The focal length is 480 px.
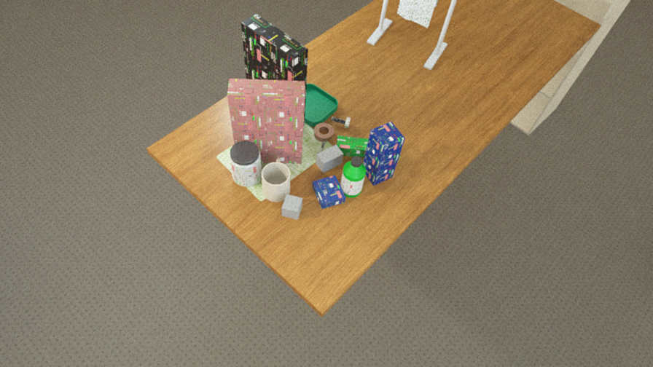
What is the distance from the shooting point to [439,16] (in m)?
1.924

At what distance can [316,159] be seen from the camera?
1452 mm

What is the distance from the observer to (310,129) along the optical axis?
60.87 inches

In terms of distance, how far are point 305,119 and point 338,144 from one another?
0.509 feet

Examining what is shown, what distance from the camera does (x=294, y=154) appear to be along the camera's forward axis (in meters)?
1.428

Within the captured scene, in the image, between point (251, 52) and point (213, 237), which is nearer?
point (251, 52)

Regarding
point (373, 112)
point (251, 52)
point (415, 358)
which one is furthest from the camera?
point (415, 358)

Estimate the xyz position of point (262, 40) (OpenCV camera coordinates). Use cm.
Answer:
(-17.7, -39.3, 131.1)

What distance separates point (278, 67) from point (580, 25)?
53.79 inches

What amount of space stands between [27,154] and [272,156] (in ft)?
5.420

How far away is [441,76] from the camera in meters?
1.729

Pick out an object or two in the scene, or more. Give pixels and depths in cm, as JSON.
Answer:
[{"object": "box", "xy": [329, 191], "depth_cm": 138.5}, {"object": "bottle", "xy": [353, 177], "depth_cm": 132.9}, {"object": "block", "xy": [329, 158], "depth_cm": 142.7}]

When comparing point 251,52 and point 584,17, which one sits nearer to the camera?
point 251,52

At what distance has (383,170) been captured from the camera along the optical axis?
1393 mm

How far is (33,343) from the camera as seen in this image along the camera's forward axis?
74.88 inches

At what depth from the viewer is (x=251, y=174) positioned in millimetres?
1359

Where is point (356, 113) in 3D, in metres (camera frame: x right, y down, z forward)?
(0.102, -0.236, 1.601)

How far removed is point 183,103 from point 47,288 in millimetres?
1161
